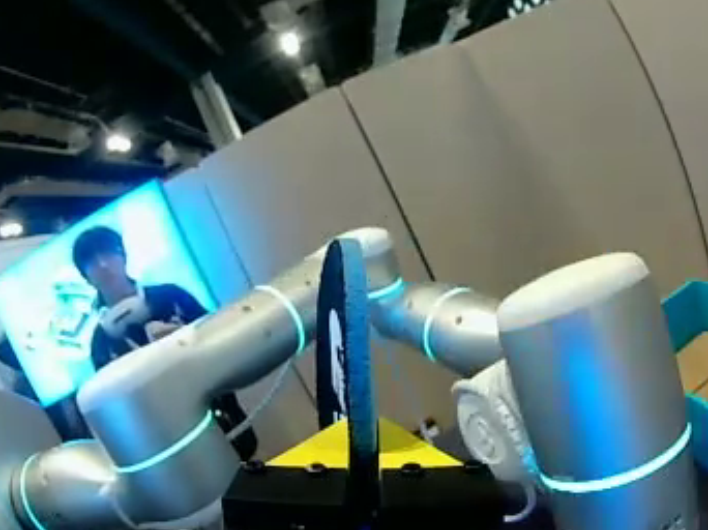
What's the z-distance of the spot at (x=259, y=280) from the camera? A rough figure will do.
The distance between the lens and the spot at (x=259, y=280) is 7ft.
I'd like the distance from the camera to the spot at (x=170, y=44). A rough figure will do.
In camera coordinates, the spot at (x=170, y=44) has a depth of 14ft.
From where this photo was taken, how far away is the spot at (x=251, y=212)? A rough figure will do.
In this image, the depth of the spot at (x=251, y=212) is roughly 7ft.
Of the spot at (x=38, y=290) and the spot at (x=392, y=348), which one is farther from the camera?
Between the spot at (x=38, y=290) and the spot at (x=392, y=348), the one that lies farther from the camera is the spot at (x=392, y=348).
